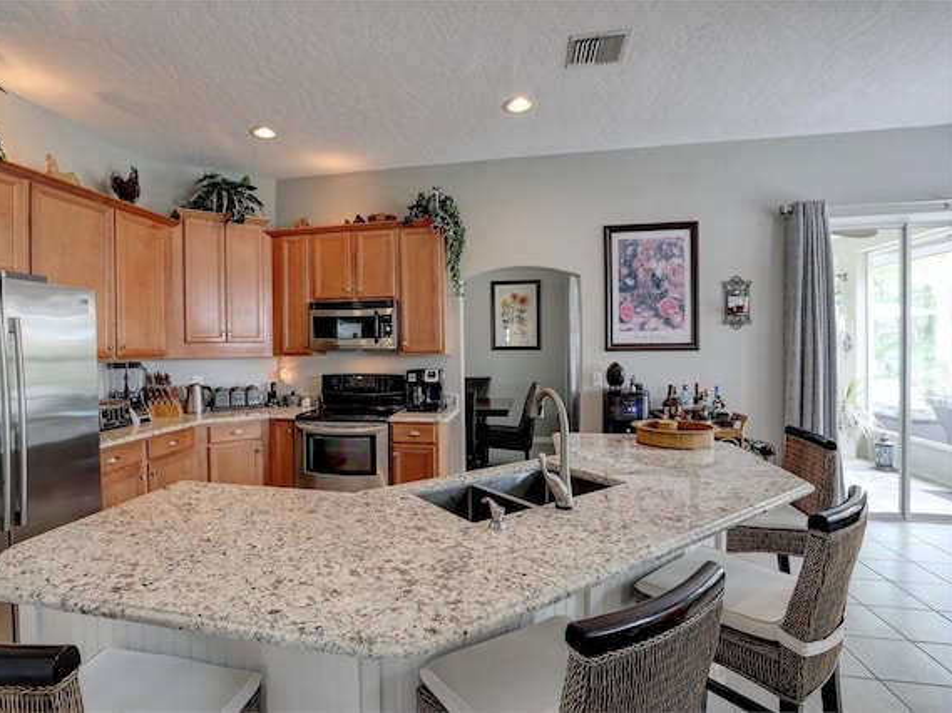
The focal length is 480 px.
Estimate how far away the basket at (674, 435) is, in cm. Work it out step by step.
Edge pixels: (634, 432), (714, 436)
True span ≈ 36.4 cm
Span in the image = √((714 − 634)² + (436 − 432)²) = 80 px
Depth = focal length × true span ÷ span in the image = 480 × 36.4 ÷ 80 = 218.4 cm
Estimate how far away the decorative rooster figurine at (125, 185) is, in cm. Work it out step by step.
Edge pixels: (132, 166), (132, 204)
True span ≈ 27.3 cm
Span in the image = 204 − 166 = 38 px
Depth = focal length × true span ÷ span in the image = 480 × 27.3 ÷ 38 = 344.8 cm
